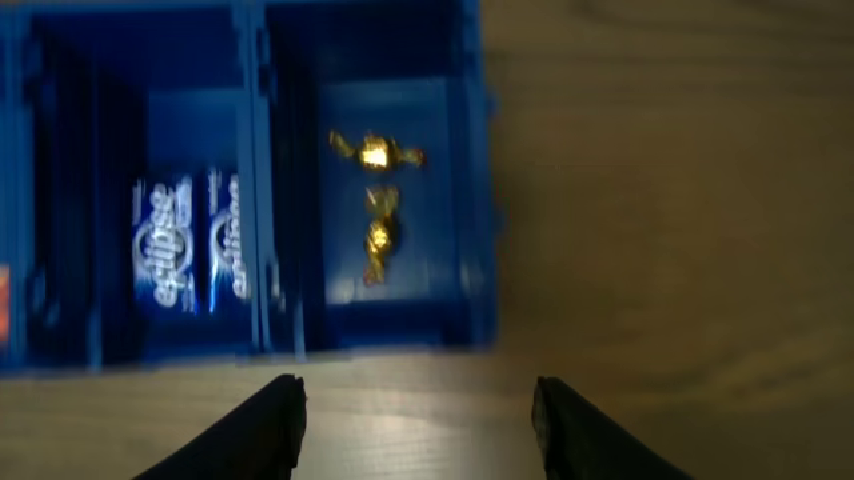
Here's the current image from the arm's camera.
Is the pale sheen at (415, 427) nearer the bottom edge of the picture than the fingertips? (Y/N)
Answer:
Y
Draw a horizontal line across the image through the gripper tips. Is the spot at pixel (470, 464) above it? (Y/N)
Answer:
N
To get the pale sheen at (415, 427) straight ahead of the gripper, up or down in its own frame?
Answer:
down
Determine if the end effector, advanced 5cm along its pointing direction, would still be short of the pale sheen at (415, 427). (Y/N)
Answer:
Y
